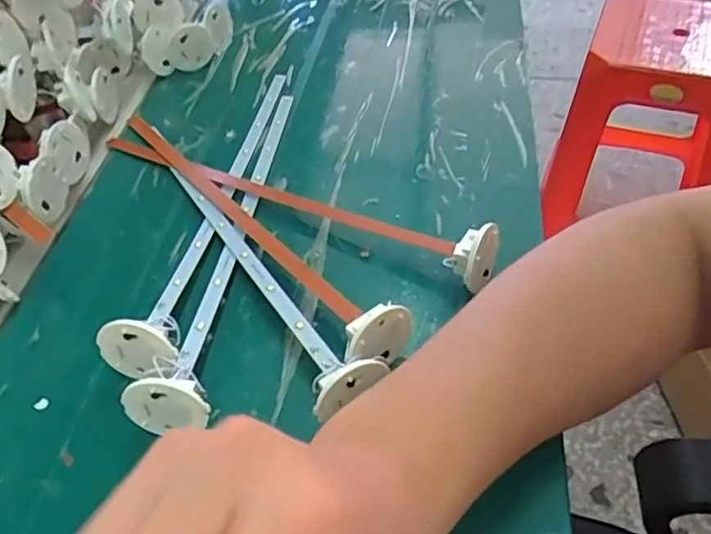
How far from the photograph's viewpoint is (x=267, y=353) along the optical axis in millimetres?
343

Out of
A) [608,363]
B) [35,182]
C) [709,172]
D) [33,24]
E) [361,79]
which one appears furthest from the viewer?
[709,172]

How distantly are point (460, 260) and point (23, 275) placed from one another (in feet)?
0.84

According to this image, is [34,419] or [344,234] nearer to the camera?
[34,419]

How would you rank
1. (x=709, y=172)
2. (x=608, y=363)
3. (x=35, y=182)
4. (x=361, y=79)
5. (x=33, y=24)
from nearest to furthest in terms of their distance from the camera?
(x=608, y=363), (x=35, y=182), (x=33, y=24), (x=361, y=79), (x=709, y=172)

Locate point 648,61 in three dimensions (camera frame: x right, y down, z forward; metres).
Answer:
(0.459, -0.322, 1.023)

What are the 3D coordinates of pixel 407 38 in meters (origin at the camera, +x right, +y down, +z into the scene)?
(0.044, -0.194, 0.554)

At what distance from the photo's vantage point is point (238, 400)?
32.5 cm

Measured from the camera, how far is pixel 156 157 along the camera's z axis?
44.8 cm

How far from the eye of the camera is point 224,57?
53.9 cm

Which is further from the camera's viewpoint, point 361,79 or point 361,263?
point 361,79

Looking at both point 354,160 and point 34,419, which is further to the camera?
point 354,160

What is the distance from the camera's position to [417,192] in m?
0.42

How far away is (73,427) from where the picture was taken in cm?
31.4

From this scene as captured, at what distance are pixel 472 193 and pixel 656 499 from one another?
25.5 centimetres

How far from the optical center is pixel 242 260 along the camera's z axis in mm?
374

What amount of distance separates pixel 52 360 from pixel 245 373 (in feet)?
0.34

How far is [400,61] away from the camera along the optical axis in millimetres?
532

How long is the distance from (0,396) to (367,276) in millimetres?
207

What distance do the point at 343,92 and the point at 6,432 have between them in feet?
1.04

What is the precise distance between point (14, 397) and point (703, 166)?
3.697 ft

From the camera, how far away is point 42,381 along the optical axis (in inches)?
13.15

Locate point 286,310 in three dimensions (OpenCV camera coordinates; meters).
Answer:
(-0.036, 0.023, 0.342)
